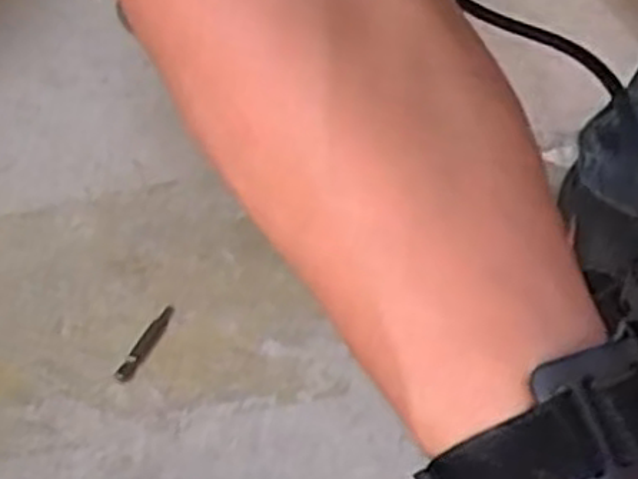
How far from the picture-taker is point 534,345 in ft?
0.78

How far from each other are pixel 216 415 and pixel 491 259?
221 mm

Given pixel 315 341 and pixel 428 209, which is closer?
pixel 428 209

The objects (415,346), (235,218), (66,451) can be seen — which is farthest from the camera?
(235,218)

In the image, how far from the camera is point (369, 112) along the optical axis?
0.25 metres

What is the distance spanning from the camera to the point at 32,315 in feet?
1.48

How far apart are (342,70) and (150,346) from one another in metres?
0.24

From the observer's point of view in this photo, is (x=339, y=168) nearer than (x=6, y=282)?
Yes

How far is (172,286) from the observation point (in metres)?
0.48

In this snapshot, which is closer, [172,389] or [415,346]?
[415,346]

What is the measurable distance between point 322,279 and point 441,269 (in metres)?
0.03

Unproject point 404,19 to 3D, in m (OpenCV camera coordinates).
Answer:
(0.023, -0.061, 0.269)

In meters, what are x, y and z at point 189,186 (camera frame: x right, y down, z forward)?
(-0.074, -0.030, 0.522)

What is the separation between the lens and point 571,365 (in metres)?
0.23

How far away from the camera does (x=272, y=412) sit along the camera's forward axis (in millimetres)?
434

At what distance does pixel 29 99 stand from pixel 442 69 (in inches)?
14.25

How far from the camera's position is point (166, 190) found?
519 millimetres

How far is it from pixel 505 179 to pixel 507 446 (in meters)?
0.07

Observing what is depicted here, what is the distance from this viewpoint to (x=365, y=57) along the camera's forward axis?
0.841ft

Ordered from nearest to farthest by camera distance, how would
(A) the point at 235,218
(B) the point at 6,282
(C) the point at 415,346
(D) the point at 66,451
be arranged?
(C) the point at 415,346 → (D) the point at 66,451 → (B) the point at 6,282 → (A) the point at 235,218

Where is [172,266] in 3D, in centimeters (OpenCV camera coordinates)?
(-7.8, 1.5, 48.4)

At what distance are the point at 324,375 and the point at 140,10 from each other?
0.757ft

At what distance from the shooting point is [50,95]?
56.0 centimetres
